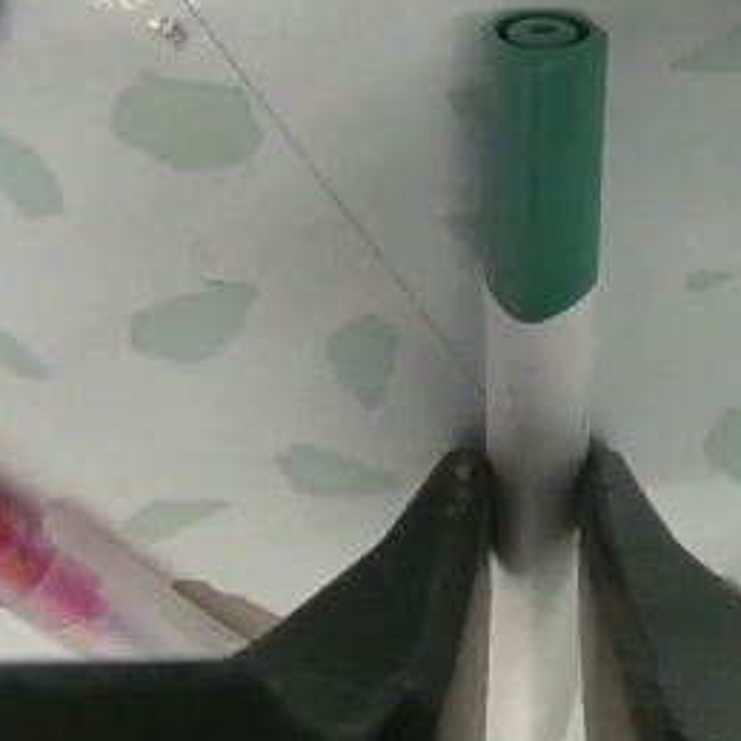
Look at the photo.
Operator: What would you say the width of the green cap is?
Robot: Around 0.5 inches, I'd say.
Operator: What is the length of the green cap at its widest or tallest, whichever is longer?
Robot: around 1.3 inches
